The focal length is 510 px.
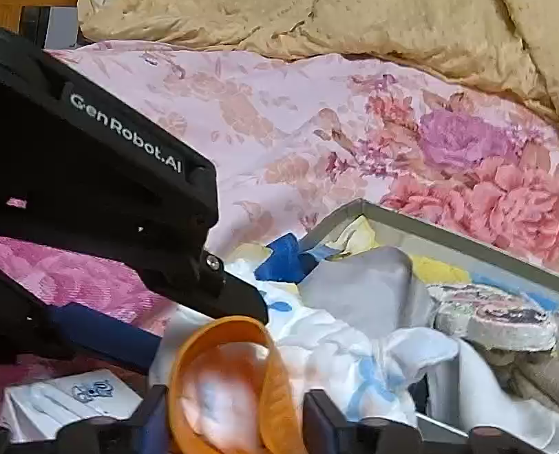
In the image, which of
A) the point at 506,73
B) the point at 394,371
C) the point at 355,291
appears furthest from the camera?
the point at 506,73

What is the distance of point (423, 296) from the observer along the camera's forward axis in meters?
0.263

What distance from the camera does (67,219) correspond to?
4.87 inches

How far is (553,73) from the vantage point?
24.77 inches

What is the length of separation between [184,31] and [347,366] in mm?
598

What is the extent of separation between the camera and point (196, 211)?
0.430 ft

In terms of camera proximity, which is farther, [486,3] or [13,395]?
[486,3]

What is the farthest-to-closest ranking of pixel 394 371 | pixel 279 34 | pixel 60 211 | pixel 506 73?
1. pixel 279 34
2. pixel 506 73
3. pixel 394 371
4. pixel 60 211

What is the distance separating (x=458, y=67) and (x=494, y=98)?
0.065 meters

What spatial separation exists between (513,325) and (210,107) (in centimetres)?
37.1

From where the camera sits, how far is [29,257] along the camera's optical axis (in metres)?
0.238

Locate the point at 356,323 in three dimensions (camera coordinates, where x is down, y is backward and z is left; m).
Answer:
(0.050, -0.260, -0.040)

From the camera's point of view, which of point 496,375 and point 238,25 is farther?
point 238,25

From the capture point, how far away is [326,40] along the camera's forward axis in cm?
70.2

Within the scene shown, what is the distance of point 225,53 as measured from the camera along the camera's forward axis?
627 millimetres

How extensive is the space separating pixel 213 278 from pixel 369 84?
20.75 inches

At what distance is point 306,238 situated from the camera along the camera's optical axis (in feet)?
1.137

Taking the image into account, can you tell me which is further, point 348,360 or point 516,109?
point 516,109

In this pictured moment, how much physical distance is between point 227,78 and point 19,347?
467mm

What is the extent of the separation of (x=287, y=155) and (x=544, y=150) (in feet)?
1.194

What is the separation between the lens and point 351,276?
28.7 centimetres

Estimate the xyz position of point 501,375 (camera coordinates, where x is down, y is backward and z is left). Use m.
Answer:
(0.077, -0.248, -0.120)

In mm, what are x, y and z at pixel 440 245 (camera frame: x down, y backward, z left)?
(14, -433, -141)
